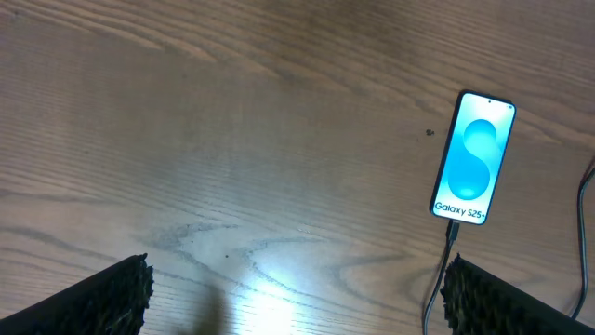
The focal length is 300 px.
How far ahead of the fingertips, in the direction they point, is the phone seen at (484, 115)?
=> 29.3 centimeters.
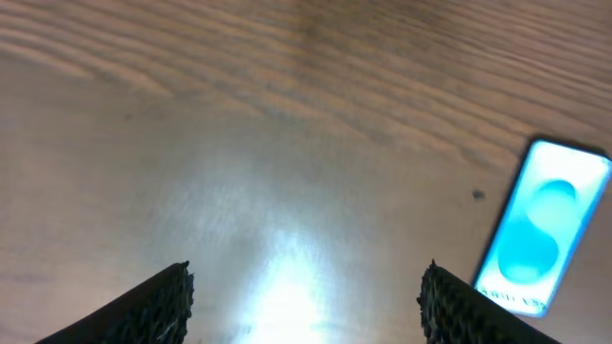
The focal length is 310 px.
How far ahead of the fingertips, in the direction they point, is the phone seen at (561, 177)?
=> 16.5 centimeters.
